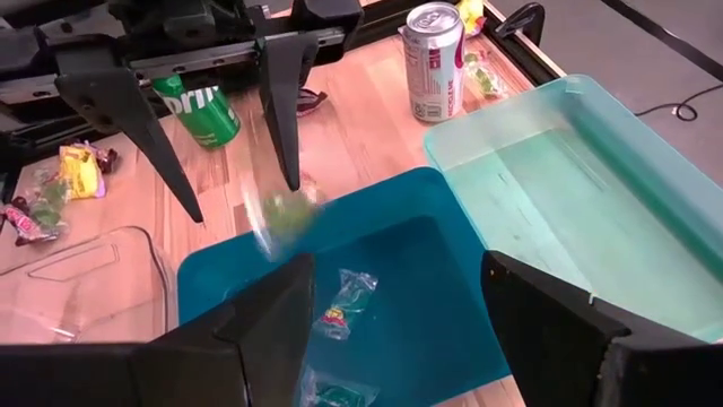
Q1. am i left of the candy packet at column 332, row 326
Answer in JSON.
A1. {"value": false}

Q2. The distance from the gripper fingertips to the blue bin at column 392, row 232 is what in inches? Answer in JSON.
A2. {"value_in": 10.9}

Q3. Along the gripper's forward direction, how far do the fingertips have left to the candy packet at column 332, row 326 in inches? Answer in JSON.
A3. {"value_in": 7.2}

